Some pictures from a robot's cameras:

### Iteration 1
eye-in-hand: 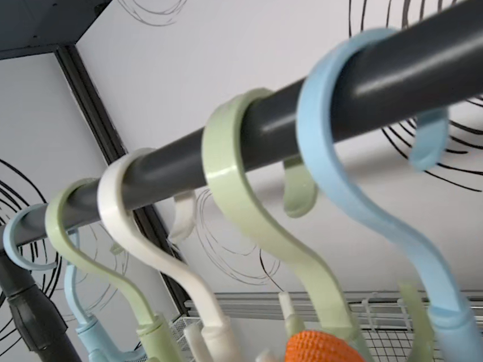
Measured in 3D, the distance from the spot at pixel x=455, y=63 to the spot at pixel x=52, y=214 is 7.4 in.
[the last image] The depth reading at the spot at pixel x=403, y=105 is 3.3 in.
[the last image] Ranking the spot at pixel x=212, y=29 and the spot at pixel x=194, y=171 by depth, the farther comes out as the spot at pixel x=212, y=29.

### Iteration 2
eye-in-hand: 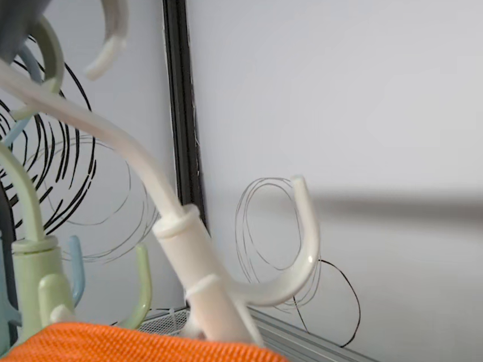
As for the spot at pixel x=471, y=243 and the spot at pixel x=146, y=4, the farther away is the spot at pixel x=146, y=4.
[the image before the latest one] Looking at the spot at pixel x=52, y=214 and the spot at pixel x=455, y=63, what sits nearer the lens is the spot at pixel x=455, y=63.
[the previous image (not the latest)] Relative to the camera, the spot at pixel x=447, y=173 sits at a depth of 15.5 in.
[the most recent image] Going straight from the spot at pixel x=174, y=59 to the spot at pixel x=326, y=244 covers 16.5 in.
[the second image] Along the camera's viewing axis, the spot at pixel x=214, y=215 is 27.3 in out.
